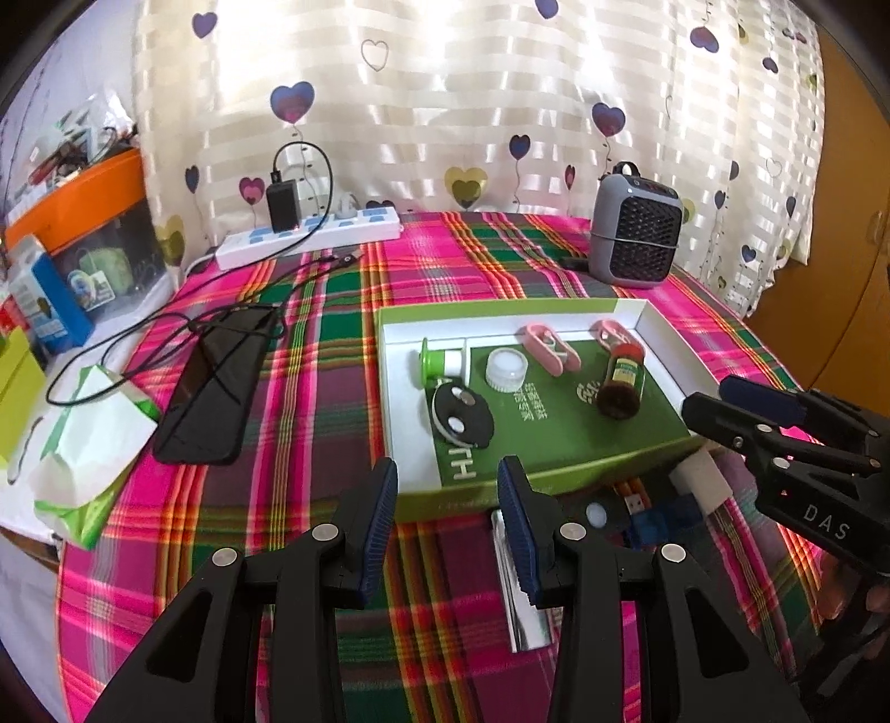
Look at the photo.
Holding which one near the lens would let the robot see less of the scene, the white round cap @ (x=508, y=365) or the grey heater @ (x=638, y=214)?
the grey heater
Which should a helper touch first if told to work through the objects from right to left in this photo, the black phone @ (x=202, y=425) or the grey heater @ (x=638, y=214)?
the grey heater
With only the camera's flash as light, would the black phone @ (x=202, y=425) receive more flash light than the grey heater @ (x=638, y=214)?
yes
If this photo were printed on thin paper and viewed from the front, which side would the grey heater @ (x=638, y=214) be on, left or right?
right
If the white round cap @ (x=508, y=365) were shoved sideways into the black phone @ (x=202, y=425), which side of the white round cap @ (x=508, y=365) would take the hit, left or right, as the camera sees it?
left
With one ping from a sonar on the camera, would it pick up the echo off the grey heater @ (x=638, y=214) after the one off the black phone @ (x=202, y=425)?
yes
